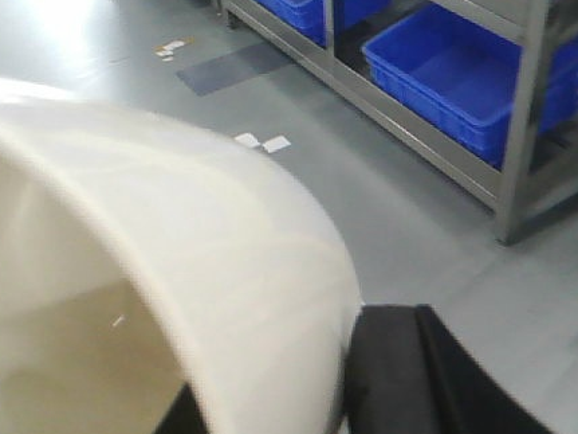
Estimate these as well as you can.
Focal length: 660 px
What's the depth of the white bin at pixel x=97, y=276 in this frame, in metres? It's roughly 0.167 m from the lens.
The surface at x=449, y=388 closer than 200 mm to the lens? Yes.
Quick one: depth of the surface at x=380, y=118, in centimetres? The surface at x=380, y=118 sits about 161.8 cm away.
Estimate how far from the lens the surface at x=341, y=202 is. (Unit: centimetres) Roughly 156.2 cm from the viewpoint.
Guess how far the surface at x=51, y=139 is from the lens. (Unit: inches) Depth: 3.5 in.
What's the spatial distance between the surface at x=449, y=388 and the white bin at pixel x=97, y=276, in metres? roughly 0.104 m
